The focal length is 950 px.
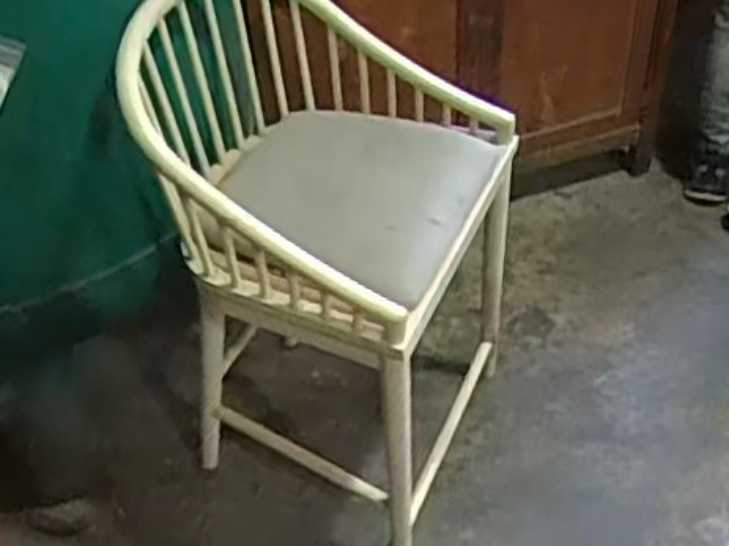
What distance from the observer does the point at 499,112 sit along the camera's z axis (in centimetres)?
145.1

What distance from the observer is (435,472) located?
5.553 ft

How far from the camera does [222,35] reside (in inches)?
53.00

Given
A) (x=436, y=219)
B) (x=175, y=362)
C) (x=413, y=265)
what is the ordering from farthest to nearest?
(x=175, y=362) > (x=413, y=265) > (x=436, y=219)

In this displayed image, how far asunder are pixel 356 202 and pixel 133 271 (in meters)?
0.391

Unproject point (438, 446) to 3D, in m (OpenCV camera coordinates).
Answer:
(0.139, 0.324, 1.772)

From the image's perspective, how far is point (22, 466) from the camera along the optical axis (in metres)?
1.741

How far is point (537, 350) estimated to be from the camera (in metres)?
1.936

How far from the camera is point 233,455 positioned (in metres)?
1.717

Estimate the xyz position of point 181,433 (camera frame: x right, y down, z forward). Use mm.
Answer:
(-342, 300, 1786)

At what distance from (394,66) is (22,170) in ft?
1.908

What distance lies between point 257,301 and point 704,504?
0.916 metres

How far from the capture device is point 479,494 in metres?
1.686

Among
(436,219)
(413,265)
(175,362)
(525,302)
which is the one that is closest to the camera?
(436,219)

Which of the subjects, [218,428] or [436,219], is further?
[218,428]

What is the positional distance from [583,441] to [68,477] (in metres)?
0.958

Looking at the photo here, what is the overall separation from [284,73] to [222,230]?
0.342 meters

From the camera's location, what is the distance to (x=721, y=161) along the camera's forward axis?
211.1cm

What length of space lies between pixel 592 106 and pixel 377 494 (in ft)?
3.975

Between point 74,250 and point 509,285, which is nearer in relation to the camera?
point 74,250

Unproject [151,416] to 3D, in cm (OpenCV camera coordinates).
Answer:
(-39.3, 26.5, 176.8)

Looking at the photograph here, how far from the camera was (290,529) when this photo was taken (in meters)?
1.648

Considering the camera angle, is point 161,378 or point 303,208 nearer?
point 303,208
